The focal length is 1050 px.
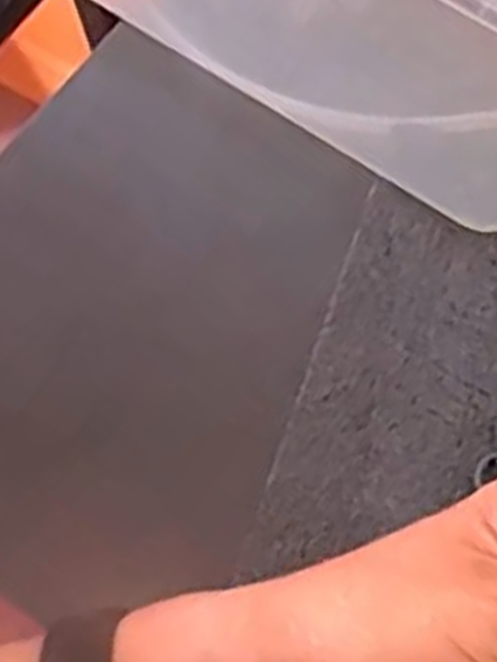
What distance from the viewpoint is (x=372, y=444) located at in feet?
1.15

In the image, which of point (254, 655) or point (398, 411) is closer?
point (254, 655)

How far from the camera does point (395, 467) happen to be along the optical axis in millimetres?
348

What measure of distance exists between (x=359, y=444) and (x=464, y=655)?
101 millimetres

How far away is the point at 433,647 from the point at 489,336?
136 mm

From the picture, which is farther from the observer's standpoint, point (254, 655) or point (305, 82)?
point (305, 82)

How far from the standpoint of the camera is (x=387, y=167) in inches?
15.55

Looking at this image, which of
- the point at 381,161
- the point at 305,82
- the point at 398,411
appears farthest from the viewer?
the point at 305,82

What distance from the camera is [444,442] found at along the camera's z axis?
1.149 ft

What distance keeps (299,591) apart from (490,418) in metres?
0.11

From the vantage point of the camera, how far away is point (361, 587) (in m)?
0.28

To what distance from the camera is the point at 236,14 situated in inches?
17.69

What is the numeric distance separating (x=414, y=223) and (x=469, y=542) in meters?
0.14

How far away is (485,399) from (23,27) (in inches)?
22.16

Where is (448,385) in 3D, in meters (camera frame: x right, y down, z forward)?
(0.069, 0.019, 0.359)

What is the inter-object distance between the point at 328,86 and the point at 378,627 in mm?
244

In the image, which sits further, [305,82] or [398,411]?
[305,82]

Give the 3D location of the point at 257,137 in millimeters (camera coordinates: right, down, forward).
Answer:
(4, -72, 399)

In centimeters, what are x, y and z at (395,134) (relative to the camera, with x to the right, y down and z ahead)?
(5.6, -7.4, 40.1)

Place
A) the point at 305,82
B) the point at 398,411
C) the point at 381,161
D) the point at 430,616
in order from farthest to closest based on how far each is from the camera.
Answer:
the point at 305,82 > the point at 381,161 > the point at 398,411 > the point at 430,616

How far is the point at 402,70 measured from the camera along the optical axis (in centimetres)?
43.4

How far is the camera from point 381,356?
1.196ft

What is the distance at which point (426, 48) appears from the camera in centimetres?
43.6
